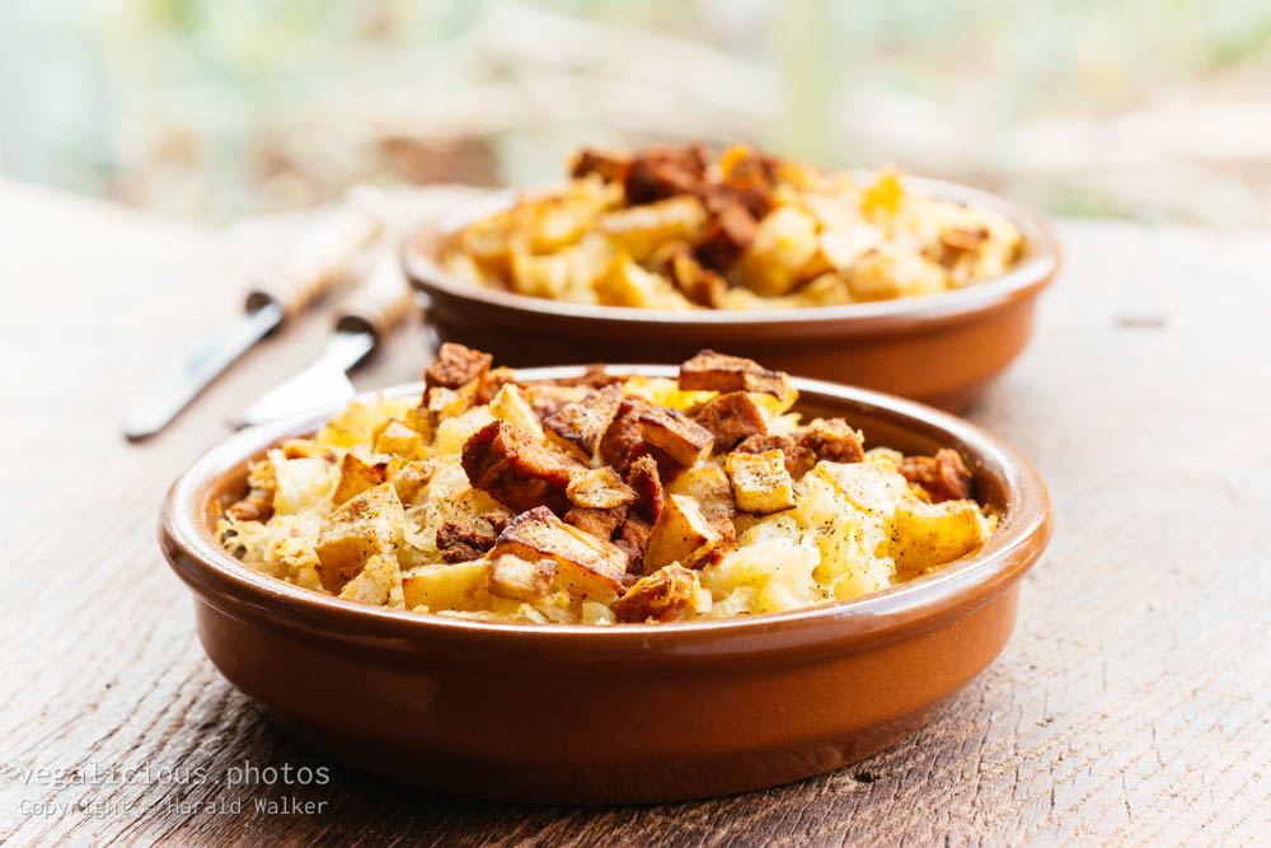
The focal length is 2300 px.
Which is greater in size, the crispy cube at (567, 553) or the mashed potato at (595, 518)? mashed potato
Quick question, how long is the yellow potato chunk at (357, 534)? [centimeters] Digits only. 2.0
How distant is the mashed potato at (595, 518) from the crispy cube at (567, 553)? [centimeters] Digits only. 1.9
